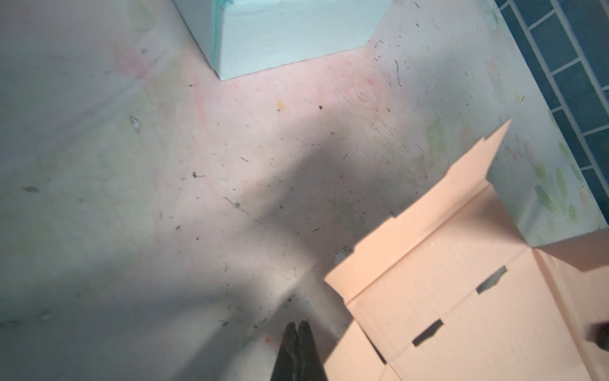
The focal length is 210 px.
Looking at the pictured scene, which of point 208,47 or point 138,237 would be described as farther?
point 208,47

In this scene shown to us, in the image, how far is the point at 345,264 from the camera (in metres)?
0.09

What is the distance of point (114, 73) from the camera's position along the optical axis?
0.364ft

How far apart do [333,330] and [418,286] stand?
55 millimetres

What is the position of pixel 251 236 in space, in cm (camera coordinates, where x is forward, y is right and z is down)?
(12.2, -2.6, 1.5)

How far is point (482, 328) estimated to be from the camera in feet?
0.41

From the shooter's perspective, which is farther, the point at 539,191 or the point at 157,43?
the point at 539,191

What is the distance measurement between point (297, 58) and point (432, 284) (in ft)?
0.55

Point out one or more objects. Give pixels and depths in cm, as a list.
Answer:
- pale blue box (290,29): 13.1 cm

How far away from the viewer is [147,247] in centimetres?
10.1

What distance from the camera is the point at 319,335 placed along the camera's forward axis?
12.6 centimetres

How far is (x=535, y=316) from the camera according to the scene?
12.6cm

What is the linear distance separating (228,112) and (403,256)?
12.9cm

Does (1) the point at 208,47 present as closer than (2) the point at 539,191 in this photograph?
Yes

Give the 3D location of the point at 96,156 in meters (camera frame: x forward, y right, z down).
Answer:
(0.101, -0.094, -0.023)

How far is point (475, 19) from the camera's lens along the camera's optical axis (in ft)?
1.09

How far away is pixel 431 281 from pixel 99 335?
0.16 meters

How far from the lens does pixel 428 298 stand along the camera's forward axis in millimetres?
118
